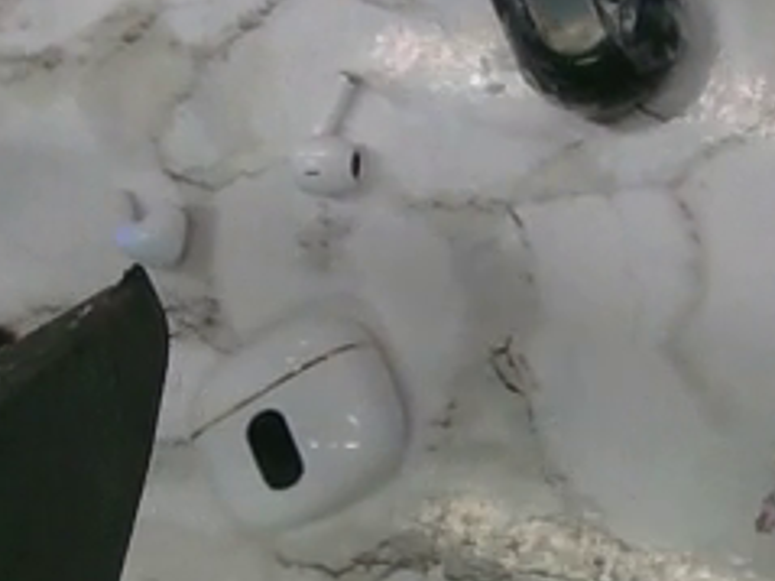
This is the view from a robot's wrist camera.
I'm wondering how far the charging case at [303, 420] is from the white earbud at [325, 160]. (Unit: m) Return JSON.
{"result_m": 0.064}
